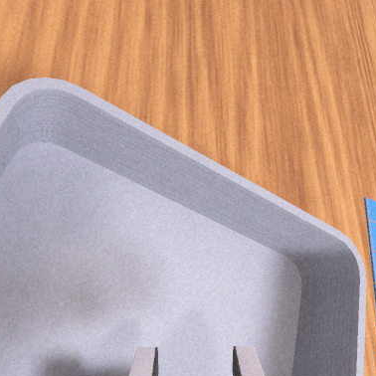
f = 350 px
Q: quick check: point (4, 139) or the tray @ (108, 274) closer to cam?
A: point (4, 139)
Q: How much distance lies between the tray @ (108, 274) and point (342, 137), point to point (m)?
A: 0.223 m
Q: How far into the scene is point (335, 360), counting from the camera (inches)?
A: 6.3 in
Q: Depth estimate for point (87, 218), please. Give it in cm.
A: 16.2 cm
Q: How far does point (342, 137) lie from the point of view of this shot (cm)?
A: 28.6 cm
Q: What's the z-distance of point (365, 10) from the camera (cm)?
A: 39.0 cm
